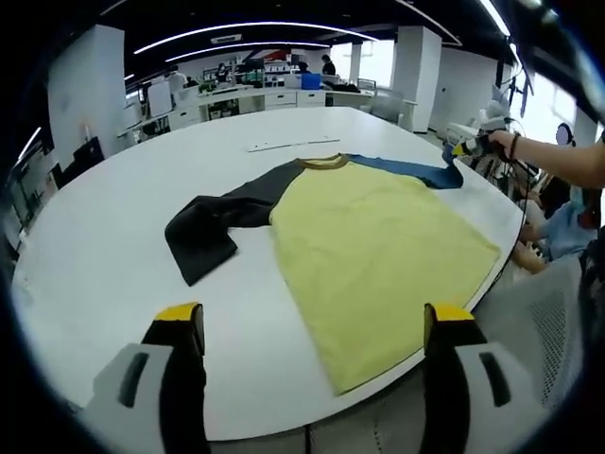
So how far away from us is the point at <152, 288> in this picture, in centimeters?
19.9
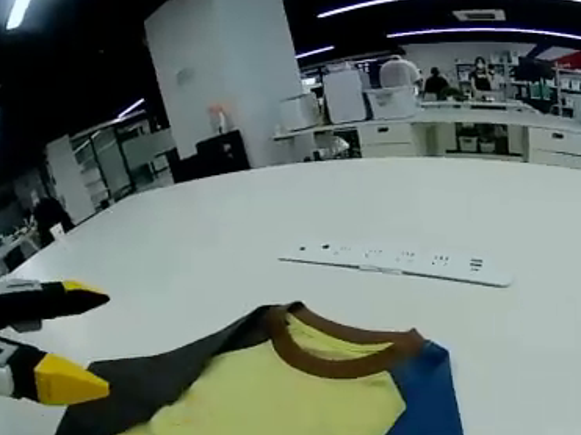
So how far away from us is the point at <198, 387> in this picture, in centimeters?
24.9
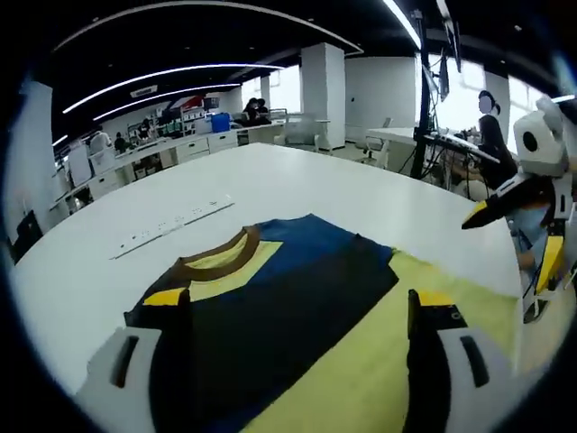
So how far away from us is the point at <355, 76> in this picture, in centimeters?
399.7
